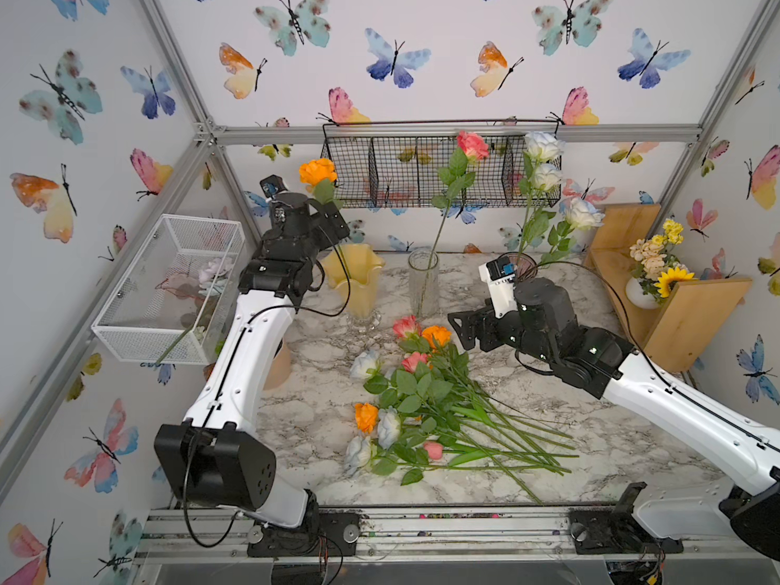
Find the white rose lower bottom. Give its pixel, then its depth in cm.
(356, 454), 79.6 cm
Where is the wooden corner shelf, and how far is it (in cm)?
(657, 333), 85.9 cm
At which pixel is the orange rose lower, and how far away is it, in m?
(366, 414), 0.860 m
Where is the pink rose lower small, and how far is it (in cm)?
(435, 450), 83.3 cm
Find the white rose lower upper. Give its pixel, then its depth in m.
(388, 425), 0.835 m
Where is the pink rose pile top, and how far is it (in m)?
(405, 325), 0.983 m
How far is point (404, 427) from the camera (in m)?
0.85
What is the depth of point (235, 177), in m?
1.06
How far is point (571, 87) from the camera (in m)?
0.91
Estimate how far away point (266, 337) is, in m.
0.49
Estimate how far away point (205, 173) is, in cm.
98.5
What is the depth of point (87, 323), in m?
0.59
